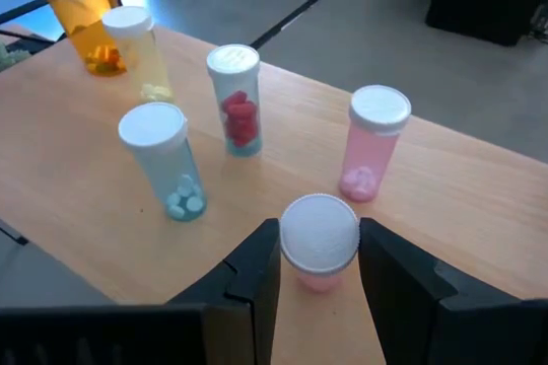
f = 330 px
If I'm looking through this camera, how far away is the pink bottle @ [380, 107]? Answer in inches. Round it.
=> 6
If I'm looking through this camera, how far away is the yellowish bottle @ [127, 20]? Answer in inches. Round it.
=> 7
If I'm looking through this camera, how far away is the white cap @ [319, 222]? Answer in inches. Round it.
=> 4
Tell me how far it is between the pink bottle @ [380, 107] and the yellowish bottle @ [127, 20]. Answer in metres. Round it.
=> 0.15
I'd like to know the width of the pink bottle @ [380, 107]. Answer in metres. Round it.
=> 0.02
